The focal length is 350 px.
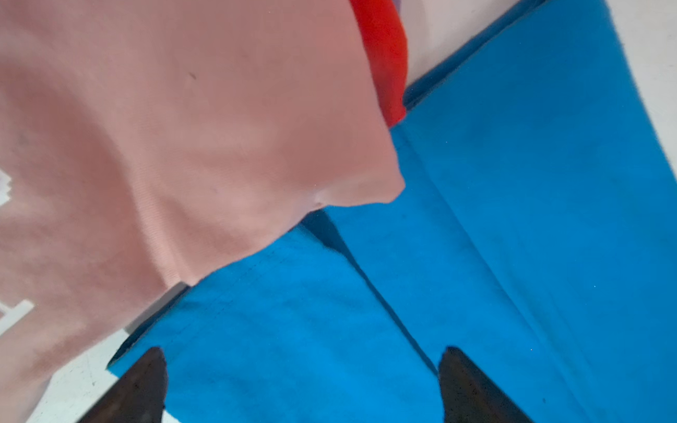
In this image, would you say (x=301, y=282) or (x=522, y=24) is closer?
(x=522, y=24)

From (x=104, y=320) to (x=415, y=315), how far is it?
14.1 centimetres

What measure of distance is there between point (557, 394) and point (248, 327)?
179 millimetres

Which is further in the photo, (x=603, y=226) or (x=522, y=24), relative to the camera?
(x=603, y=226)

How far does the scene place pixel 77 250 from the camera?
9.5 centimetres

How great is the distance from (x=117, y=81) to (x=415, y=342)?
0.580 feet

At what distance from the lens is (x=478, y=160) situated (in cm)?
16.6

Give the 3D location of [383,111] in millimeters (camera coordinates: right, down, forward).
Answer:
(15, -33, 123)

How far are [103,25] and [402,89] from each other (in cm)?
9.3

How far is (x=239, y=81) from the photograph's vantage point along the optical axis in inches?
3.66

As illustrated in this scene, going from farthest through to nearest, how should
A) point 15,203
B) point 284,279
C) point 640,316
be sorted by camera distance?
point 640,316
point 284,279
point 15,203

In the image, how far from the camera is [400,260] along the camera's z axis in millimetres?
179

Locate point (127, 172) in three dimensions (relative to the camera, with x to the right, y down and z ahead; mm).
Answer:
(-65, -11, 101)

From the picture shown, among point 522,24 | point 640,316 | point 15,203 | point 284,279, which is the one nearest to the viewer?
point 15,203

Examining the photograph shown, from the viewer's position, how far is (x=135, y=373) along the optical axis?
0.081m

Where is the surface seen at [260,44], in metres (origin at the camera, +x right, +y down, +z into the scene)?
(-0.021, -0.043, 0.090)

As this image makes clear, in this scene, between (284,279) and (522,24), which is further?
(284,279)

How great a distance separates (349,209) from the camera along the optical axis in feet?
0.542

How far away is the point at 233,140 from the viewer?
0.100 m

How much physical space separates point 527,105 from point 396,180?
8.3 cm

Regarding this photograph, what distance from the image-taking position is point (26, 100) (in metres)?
0.075

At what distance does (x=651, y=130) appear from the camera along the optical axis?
17.5 centimetres

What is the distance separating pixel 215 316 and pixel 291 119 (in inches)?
4.26
